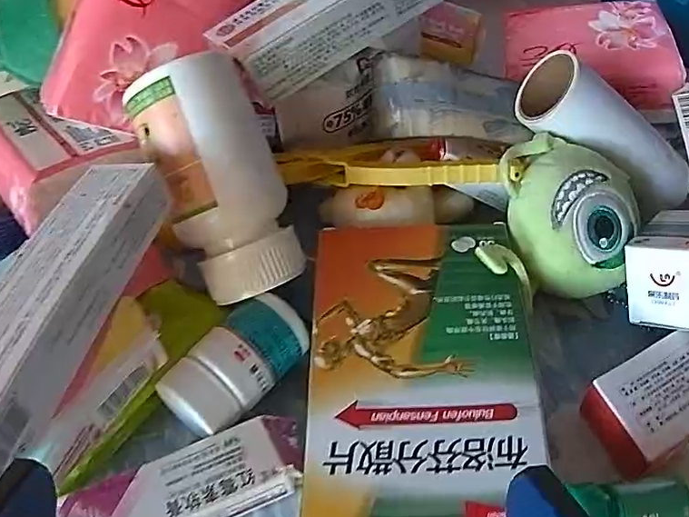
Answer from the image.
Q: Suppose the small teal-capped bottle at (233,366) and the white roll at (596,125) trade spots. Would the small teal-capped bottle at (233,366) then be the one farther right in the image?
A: yes
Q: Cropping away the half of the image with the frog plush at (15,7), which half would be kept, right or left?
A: right
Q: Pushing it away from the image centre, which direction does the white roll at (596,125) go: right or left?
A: right
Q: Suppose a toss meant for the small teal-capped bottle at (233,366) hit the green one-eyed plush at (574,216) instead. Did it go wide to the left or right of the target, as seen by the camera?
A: right
